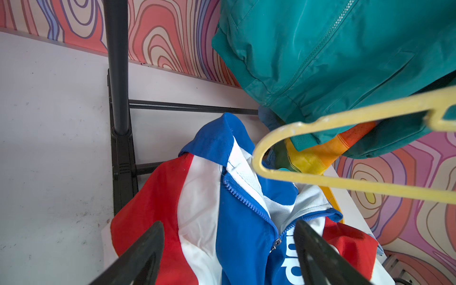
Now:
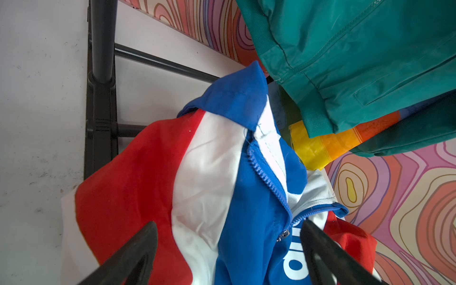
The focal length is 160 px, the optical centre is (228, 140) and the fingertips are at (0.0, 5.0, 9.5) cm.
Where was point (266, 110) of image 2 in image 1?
[233, 149]
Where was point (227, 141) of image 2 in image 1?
[210, 175]
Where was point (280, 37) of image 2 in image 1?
[256, 73]
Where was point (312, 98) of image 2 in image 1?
[296, 116]
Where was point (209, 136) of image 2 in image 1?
[197, 172]
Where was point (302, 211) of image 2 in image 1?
[294, 220]
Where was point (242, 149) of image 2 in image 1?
[220, 180]
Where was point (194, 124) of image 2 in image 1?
[187, 164]
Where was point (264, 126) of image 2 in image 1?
[234, 161]
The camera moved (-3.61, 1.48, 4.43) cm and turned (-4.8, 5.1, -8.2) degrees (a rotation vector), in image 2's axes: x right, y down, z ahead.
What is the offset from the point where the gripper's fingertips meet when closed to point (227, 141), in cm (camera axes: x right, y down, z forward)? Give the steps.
In image 1: (210, 175)
Lens distortion: small
Corrected for the turn = (210, 175) rotated by (4.8, -5.1, 8.2) degrees = (192, 158)
Disparity in x = 192 - 227 = -35 px
Pixels from centre = 192 - 228 = -36 px
Depth = (focal length · move right - pixels from centre · move ahead) / disparity = (160 · (-3.61) - (-36) · 4.43) / (-35) = (-577.6 - (-159.48)) / (-35) = -418.12 / (-35) = 11.9 cm
Right of the camera = (x - centre x) · depth / focal length = (227 - 228) · 11.9 / 160 = -0.1 cm
Down from the camera = (y - centre y) · depth / focal length = (141 - 140) · 11.9 / 160 = 0.1 cm
Offset = (right, down, depth) - fingertips = (-0.1, 0.1, 11.9) - (0.0, 5.0, 9.5) = (-0.1, -4.9, 2.4) cm
Between the fingers? no
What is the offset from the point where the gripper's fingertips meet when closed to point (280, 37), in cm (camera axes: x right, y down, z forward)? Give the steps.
In image 1: (256, 73)
Lens distortion: small
Corrected for the turn = (256, 73) rotated by (4.8, -5.1, 8.2) degrees = (253, 62)
Disparity in x = 253 - 280 = -27 px
Pixels from centre = 253 - 228 = 25 px
Depth = (focal length · move right - pixels from centre · move ahead) / disparity = (160 · (-3.61) - 25 · 4.43) / (-27) = (-577.6 - 110.75) / (-27) = -688.35 / (-27) = 25.5 cm
Right of the camera ≈ 8.2 cm
Down from the camera ≈ -15.4 cm
Offset = (right, down, depth) - fingertips = (8.2, -15.4, 25.5) - (0.0, 5.0, 9.5) = (8.2, -20.4, 16.0) cm
Between the fingers? no
